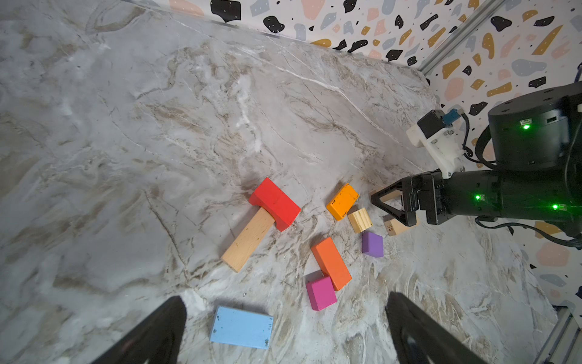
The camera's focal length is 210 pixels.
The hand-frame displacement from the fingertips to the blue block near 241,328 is 0.047 m left, 0.124 m down and 0.069 m forward.
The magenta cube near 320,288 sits 0.182 m from the gripper's fingertips.
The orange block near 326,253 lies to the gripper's right.
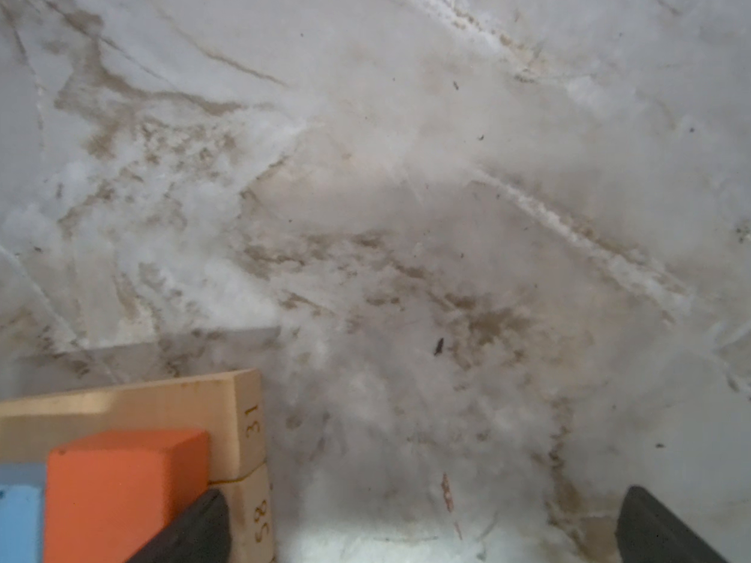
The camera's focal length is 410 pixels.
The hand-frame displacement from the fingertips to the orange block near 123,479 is 0.065 m left, 0.011 m up and 0.000 m forward.
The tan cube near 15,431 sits 0.108 m from the gripper's fingertips.
